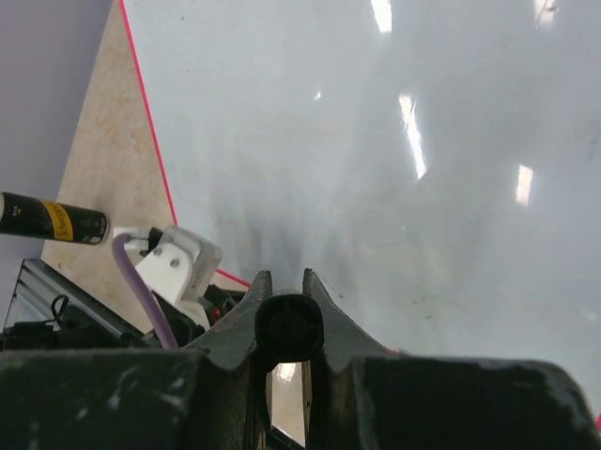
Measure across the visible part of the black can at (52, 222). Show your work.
Physical size ≈ 5.3 cm
Opposite edges: (50, 239), (55, 202)
Size in pixels = √((55 - 50)² + (239 - 202)²) = 37 px
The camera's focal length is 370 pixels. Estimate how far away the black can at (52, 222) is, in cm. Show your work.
Depth = focal length · physical size / size in pixels = 370 · 5.3 / 37 = 53.0 cm
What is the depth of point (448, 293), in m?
0.32
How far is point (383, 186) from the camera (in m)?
0.34
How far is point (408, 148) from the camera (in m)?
0.33
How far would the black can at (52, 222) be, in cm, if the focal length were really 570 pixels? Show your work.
Depth = focal length · physical size / size in pixels = 570 · 5.3 / 37 = 81.6 cm
